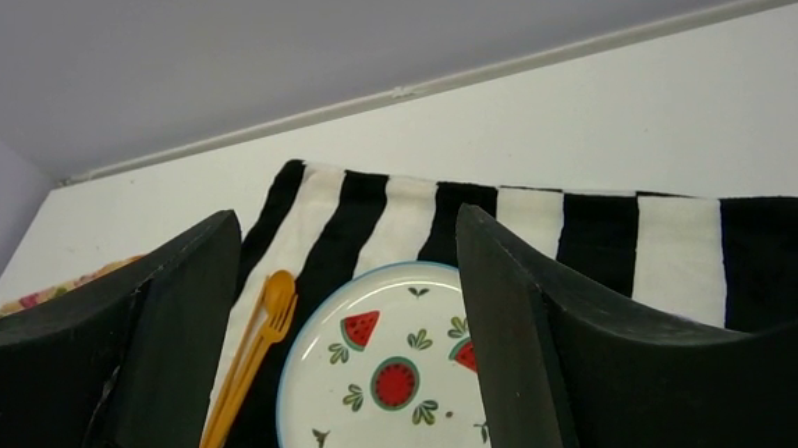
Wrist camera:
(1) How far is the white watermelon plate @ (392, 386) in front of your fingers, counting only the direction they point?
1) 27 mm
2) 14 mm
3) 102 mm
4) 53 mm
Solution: 4
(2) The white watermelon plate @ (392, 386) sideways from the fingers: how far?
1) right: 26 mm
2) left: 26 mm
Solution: 1
